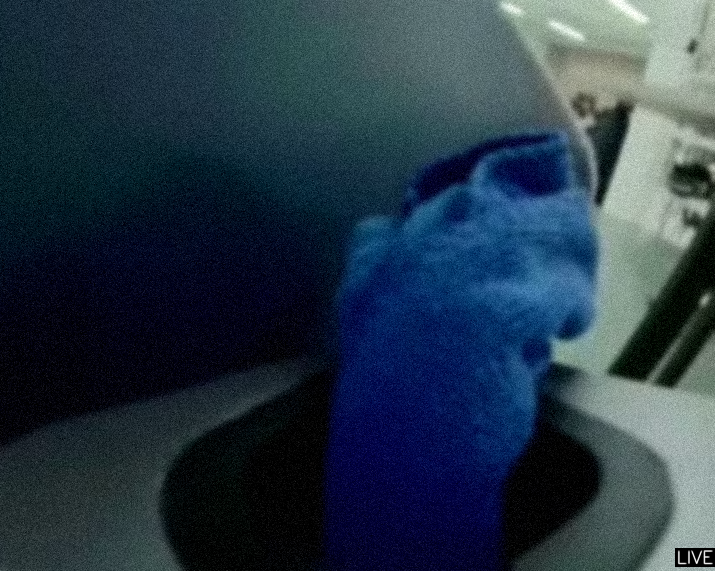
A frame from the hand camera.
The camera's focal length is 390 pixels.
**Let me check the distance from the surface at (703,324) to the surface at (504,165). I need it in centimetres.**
about 86.8cm

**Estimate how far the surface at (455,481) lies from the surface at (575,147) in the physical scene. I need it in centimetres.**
about 24.2cm

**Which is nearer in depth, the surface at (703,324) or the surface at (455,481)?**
the surface at (455,481)

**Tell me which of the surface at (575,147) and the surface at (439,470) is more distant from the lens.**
the surface at (575,147)

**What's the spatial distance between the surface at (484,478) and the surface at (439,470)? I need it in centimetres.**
about 0.9cm

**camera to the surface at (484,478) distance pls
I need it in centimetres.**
about 7.9cm

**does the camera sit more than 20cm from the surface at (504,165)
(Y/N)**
N

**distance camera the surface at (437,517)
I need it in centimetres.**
about 8.5cm

